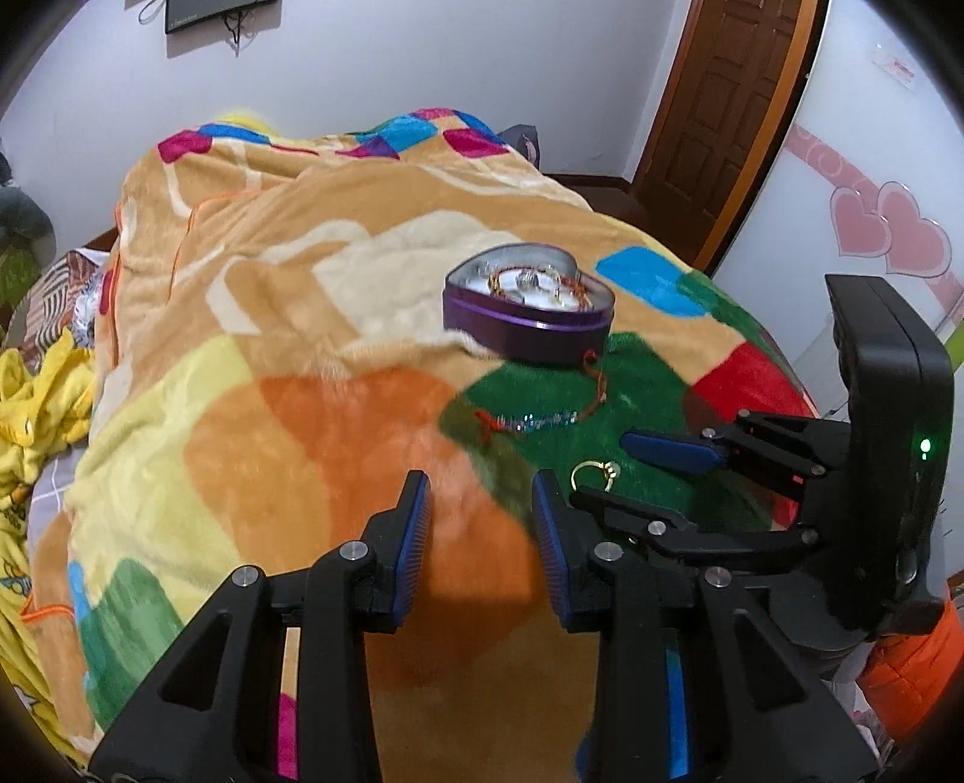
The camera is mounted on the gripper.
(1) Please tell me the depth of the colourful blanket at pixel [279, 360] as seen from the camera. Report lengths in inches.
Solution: 6.3 in
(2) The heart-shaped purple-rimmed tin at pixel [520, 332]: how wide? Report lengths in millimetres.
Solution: 96 mm
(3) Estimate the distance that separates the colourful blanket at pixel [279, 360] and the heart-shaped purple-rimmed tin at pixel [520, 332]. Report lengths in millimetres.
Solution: 125 mm
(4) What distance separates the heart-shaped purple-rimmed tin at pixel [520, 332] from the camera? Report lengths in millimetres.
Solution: 196 mm
